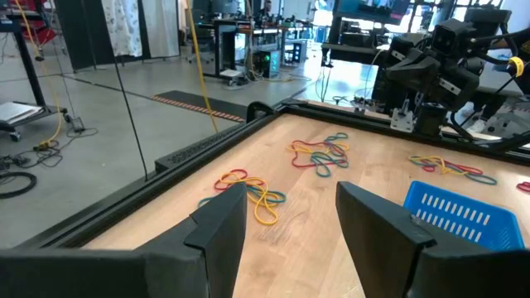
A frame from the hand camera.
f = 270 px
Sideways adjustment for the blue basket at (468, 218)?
Right 0.247 meters.

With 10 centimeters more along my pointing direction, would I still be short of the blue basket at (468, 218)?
Yep.

